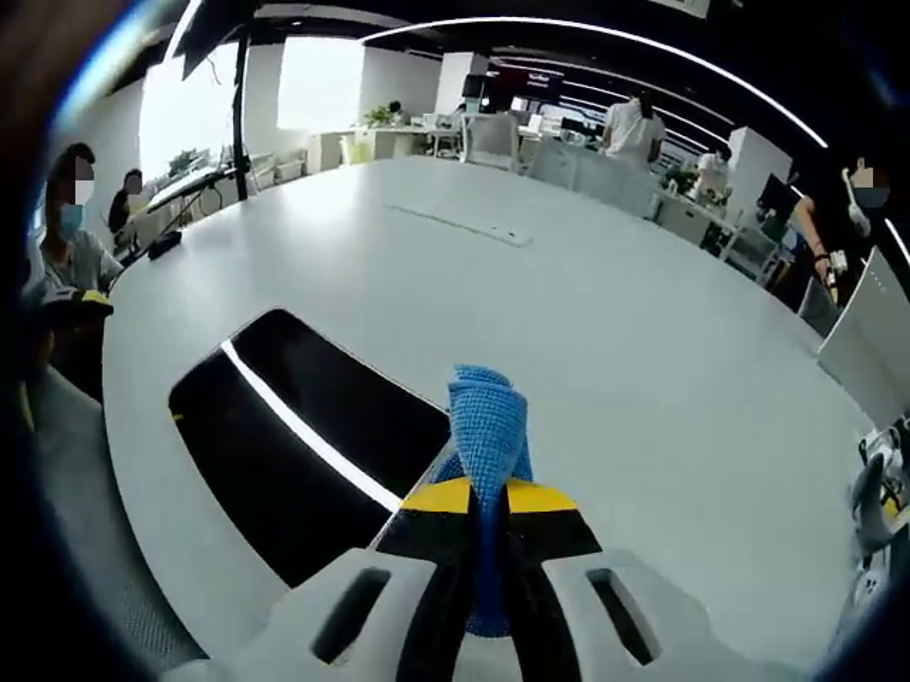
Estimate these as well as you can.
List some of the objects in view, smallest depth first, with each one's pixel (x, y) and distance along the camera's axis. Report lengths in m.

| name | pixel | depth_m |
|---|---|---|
| black glossy tablet | [304, 446] | 0.167 |
| white office chair | [626, 186] | 0.811 |
| white office chair | [488, 139] | 1.696 |
| green potted plant | [684, 179] | 2.125 |
| green potted plant | [381, 115] | 3.289 |
| black computer monitor | [568, 124] | 4.279 |

